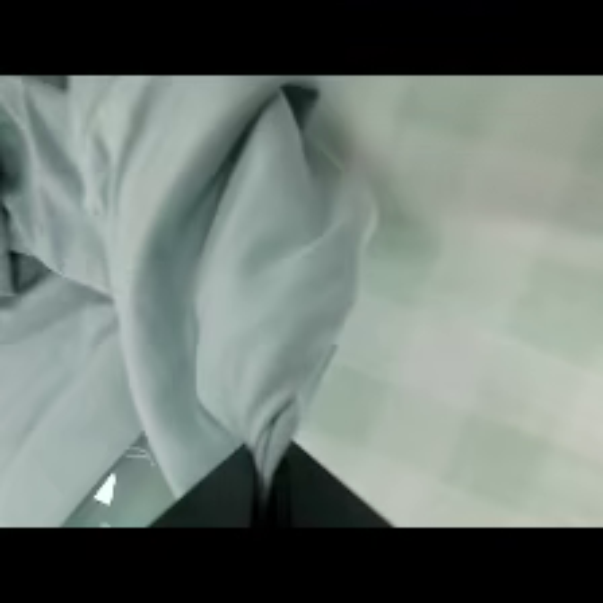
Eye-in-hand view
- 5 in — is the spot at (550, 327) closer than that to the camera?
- nope
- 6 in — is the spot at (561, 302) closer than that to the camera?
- nope
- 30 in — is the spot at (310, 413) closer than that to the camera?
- yep
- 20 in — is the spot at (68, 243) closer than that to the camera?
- yep
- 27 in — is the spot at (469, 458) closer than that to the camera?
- yep
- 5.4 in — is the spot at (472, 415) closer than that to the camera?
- nope
